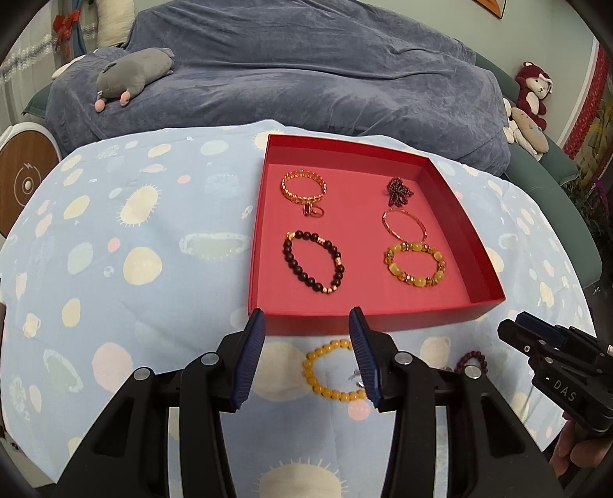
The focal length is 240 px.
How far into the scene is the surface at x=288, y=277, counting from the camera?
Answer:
That's 21.7 centimeters.
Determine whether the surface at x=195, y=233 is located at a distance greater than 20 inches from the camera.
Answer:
no
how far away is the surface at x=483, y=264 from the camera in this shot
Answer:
Close to 21.2 centimeters.
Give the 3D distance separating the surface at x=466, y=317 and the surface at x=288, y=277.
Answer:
approx 18.4 centimeters
